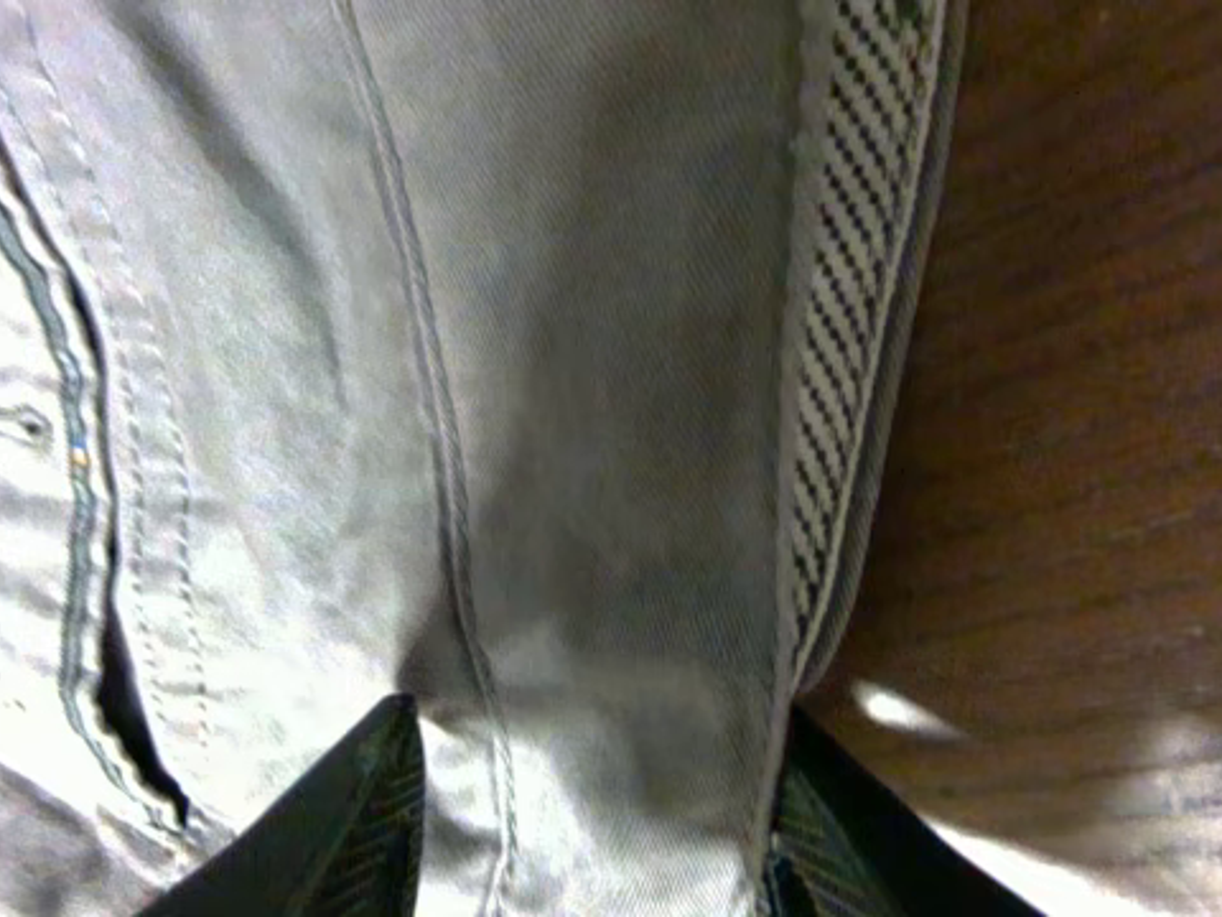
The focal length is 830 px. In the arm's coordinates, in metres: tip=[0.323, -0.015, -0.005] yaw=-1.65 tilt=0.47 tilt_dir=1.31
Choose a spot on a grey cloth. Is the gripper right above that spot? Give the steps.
Grey cloth: at (288, 306)
Spot straight below the gripper: (581, 758)
Error right in the image ≈ -0.041 m
Error up in the image ≈ 0.048 m
Image right, in the arm's axes = (cos(yaw), sin(yaw)) = (cos(-1.65), sin(-1.65)) = (-0.079, -0.997)
Image up, in the arm's axes = (-sin(yaw), cos(yaw)) = (0.997, -0.079)
Move = error right * image right + error up * image up = -0.041 * (-0.079, -0.997) + 0.048 * (0.997, -0.079) = (0.051, 0.037) m
Target = tip + move = (0.323, -0.015) + (0.051, 0.037) = (0.374, 0.022) m
Distance to move = sqrt(0.051^2 + 0.037^2) = 0.063 m
Lined up (within 0.02 m)? 0.063 >= 0.02, so no
